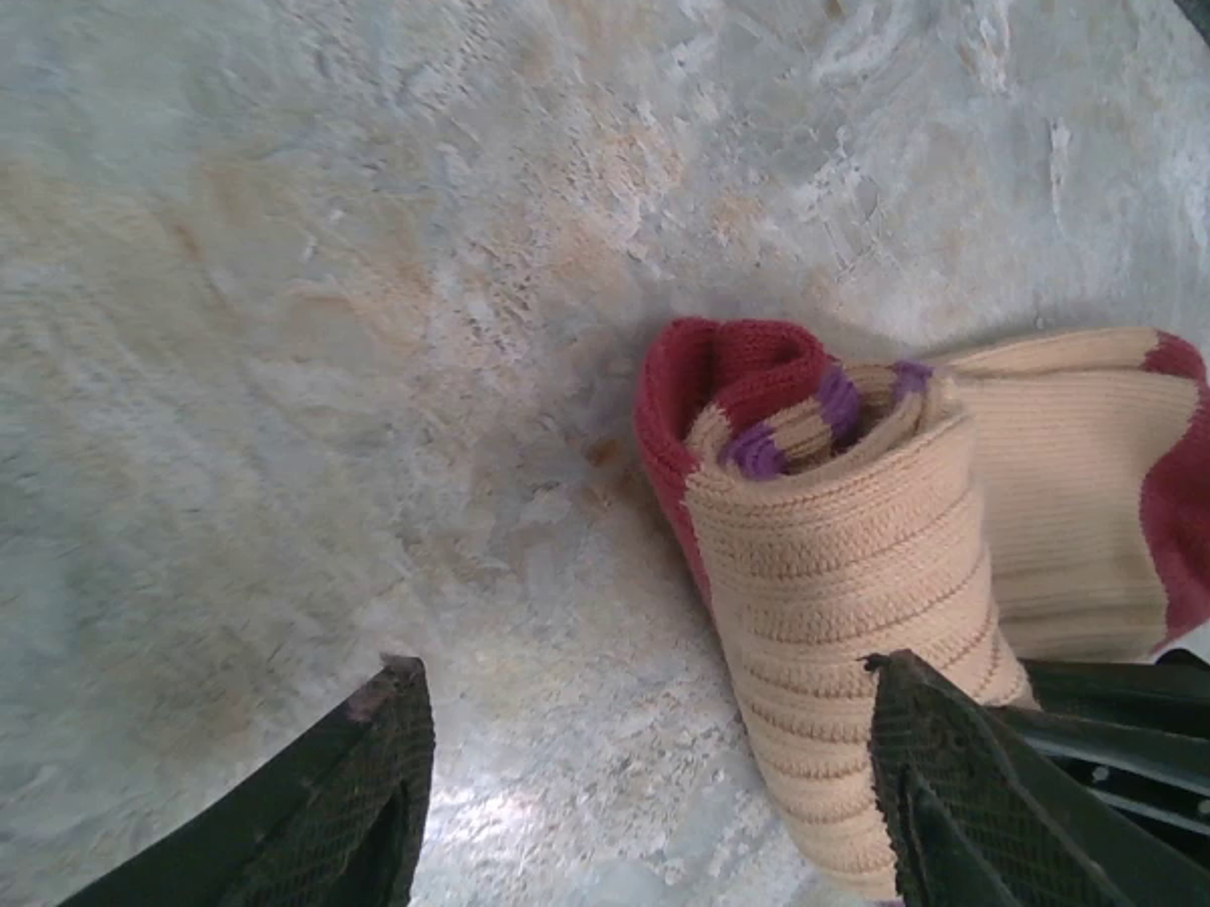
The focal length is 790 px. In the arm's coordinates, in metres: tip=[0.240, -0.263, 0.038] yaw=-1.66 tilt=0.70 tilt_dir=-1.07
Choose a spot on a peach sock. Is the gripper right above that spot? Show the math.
Peach sock: at (850, 565)
Going straight down, the gripper lands at: (531, 621)
Gap right in the image ≈ 0.032 m
Gap up in the image ≈ 0.011 m
Image right, in the arm's axes = (cos(yaw), sin(yaw)) = (cos(-1.66), sin(-1.66)) = (-0.089, -0.996)
Image up, in the arm's axes = (-sin(yaw), cos(yaw)) = (0.996, -0.089)
Move = gap right * image right + gap up * image up = 0.032 * (-0.089, -0.996) + 0.011 * (0.996, -0.089) = (0.008, -0.033) m
New position = tip + move = (0.240, -0.263) + (0.008, -0.033) = (0.248, -0.296) m
Distance to move = sqrt(0.008^2 + (-0.033)^2) = 0.034 m
Lined up (within 0.02 m)? 0.034 >= 0.02, so no
